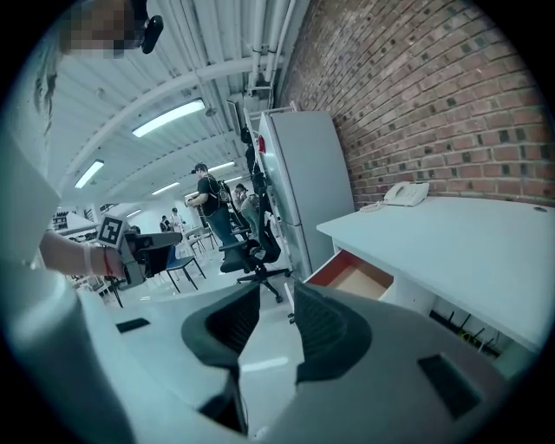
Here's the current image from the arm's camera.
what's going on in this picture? a gripper is in a workshop-like room with a brick wall, a white desk with its drawer open, an office chair and a few people in the background.
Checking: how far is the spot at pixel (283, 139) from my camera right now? About 80.7 cm
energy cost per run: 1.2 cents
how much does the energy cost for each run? 1.2 cents
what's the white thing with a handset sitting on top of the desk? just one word phone
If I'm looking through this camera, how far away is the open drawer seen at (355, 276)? About 48.1 cm
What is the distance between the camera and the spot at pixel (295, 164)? About 84.2 cm
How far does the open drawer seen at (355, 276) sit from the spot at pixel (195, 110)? About 248.1 cm
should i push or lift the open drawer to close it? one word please push
